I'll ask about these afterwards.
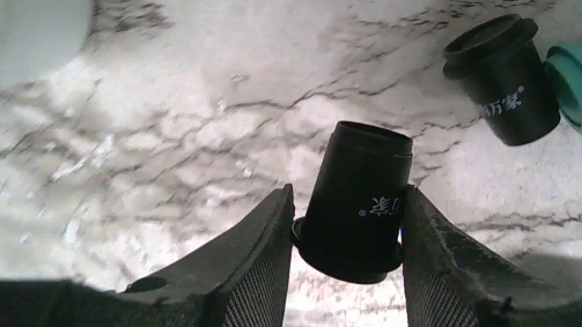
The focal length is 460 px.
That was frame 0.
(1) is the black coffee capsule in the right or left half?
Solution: right
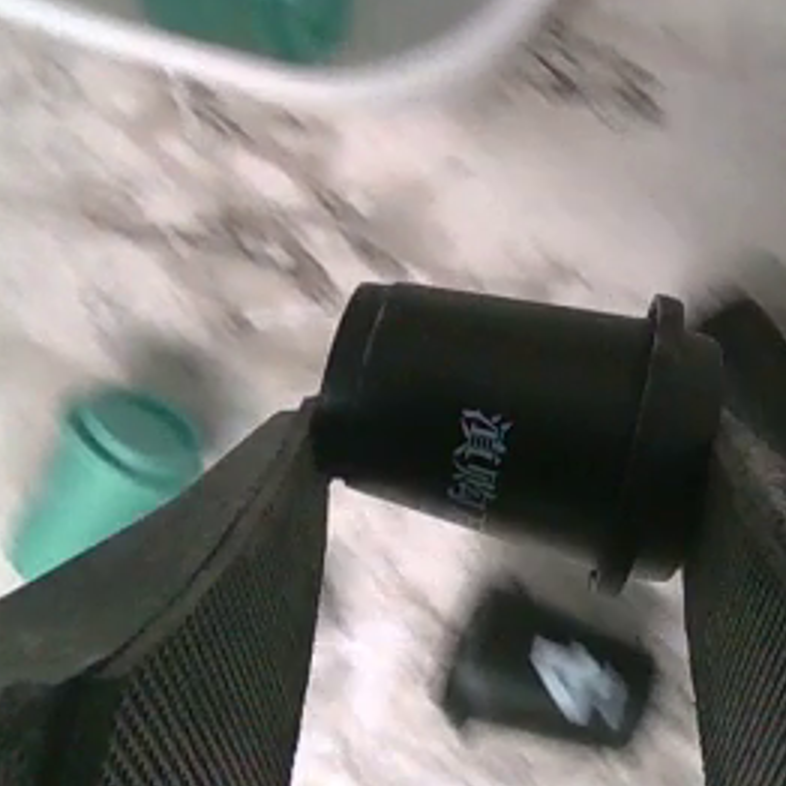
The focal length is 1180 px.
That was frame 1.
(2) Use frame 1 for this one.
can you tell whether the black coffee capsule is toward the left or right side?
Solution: right
